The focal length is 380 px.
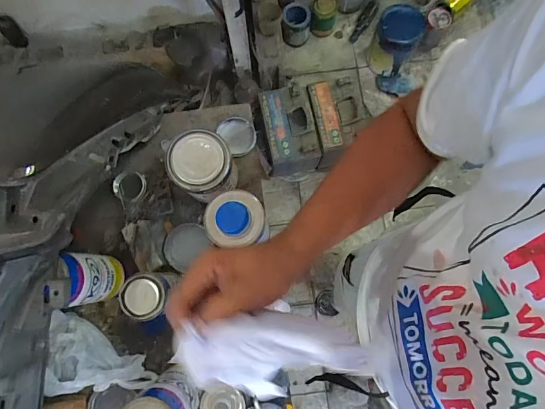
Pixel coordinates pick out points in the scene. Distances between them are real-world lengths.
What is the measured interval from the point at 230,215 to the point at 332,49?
138.0 cm

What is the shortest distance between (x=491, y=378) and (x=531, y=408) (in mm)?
39

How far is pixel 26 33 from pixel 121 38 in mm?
316

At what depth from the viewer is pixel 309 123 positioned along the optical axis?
1.29 m

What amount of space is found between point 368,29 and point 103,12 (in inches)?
41.22

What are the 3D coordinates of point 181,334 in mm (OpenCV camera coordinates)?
(-70, 101, 292)

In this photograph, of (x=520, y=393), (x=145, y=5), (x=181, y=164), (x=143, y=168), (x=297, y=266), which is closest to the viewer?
(x=520, y=393)

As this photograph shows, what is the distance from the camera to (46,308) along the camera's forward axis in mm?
493

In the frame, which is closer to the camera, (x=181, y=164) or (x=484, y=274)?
(x=484, y=274)

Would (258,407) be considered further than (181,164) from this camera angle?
No

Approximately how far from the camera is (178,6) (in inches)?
51.44

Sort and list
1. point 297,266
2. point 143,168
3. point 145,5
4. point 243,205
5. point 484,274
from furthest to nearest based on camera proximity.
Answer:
point 145,5 > point 143,168 > point 243,205 > point 297,266 > point 484,274

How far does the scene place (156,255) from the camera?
0.69 m

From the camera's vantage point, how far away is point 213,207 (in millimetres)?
524

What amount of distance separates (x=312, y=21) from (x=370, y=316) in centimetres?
137.8

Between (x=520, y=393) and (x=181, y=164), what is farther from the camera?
(x=181, y=164)

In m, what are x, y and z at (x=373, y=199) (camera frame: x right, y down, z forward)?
(0.103, -0.005, 0.383)

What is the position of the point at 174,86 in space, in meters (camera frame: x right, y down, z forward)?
(-0.254, -0.307, 0.989)

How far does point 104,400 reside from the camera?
26.23 inches

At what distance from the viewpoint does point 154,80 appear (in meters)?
0.92

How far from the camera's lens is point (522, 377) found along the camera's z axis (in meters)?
0.25

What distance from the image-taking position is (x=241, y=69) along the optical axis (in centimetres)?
136.6

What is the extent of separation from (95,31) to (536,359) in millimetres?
1590
